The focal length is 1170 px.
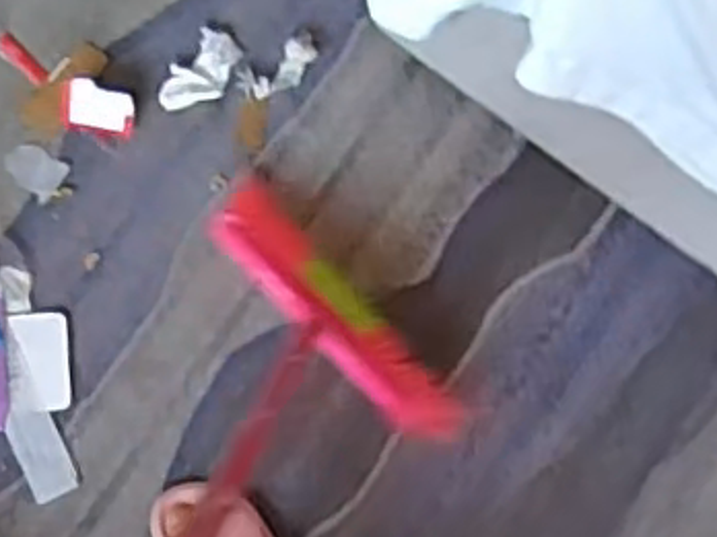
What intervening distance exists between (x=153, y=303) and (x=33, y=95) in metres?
0.248

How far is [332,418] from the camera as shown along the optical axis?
1167mm

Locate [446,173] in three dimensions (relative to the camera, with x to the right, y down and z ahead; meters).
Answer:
(0.090, -0.099, 1.254)

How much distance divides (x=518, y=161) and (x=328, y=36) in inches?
9.41

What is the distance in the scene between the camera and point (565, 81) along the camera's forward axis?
0.993 metres

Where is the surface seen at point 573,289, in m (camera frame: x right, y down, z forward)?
(0.223, 0.022, 1.265)

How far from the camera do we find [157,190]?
1183mm

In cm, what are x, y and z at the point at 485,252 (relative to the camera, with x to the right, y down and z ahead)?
(13.1, -1.7, 125.6)

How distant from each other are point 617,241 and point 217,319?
42.7cm

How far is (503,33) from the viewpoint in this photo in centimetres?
120.3

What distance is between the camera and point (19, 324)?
3.723 ft

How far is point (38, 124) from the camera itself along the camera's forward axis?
116.8 centimetres

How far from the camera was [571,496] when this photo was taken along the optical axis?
125.0cm

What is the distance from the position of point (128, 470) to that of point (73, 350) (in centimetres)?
13.3

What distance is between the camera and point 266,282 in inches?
45.02

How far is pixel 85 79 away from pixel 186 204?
0.536 feet

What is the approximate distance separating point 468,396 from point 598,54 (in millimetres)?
418

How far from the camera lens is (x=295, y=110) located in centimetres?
123.6
